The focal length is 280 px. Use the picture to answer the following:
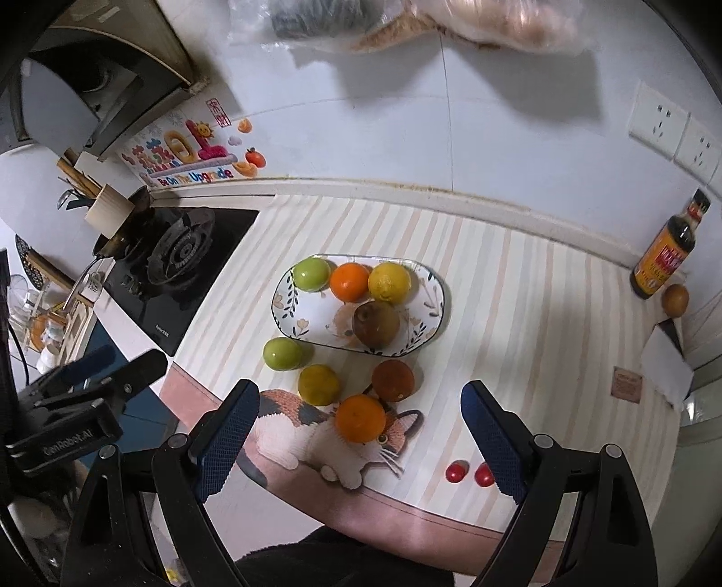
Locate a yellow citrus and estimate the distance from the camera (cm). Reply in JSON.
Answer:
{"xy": [318, 384], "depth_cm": 35.5}

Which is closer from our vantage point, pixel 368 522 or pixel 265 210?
pixel 368 522

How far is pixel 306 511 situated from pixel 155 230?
37.37 inches

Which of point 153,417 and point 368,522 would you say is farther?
point 153,417

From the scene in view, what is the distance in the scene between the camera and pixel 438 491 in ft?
0.975

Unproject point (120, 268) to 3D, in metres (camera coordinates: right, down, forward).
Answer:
(-0.902, -0.146, 0.760)

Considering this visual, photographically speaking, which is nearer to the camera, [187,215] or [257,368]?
[257,368]

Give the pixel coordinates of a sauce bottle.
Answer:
(668, 253)

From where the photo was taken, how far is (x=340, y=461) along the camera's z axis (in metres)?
0.346

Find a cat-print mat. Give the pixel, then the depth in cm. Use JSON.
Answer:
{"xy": [316, 434], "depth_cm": 37.1}

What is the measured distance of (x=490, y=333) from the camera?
0.375 m

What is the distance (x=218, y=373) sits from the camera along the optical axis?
45.6cm

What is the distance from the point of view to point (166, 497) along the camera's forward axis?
4.6 cm

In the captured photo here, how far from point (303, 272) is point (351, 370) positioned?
0.556 feet

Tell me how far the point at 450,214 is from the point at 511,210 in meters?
0.118

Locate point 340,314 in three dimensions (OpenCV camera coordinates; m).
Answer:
(-0.030, 0.011, 0.441)

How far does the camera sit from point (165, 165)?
2.273 ft

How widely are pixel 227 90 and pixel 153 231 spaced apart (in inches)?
23.79

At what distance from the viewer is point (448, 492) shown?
0.961 feet

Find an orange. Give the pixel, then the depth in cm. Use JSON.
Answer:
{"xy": [360, 418], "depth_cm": 32.2}

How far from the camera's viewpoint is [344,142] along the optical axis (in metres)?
0.443

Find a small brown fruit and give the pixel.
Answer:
[676,299]

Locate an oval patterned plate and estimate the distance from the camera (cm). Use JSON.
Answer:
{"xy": [289, 312], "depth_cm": 46.1}
